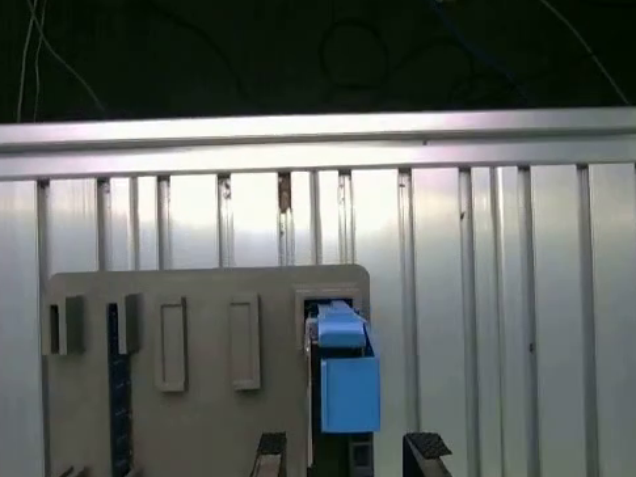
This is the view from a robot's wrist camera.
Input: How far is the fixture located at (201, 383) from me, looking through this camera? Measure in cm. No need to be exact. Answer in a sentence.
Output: The camera sees the fixture located at (201, 383) at a depth of 33 cm.
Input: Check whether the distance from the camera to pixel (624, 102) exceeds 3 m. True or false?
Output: False.
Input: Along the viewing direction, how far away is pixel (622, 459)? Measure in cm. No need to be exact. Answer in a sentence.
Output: From the lens, pixel (622, 459) is about 34 cm away.
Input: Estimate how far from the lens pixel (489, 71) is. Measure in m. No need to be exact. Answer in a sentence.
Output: The distance between the lens and pixel (489, 71) is 1.18 m.
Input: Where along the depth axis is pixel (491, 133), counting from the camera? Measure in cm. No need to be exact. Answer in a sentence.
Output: In this image, the depth of pixel (491, 133) is roughly 35 cm.
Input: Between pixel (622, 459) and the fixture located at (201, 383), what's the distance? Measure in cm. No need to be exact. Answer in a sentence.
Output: The Euclidean distance from pixel (622, 459) to the fixture located at (201, 383) measures 28 cm.
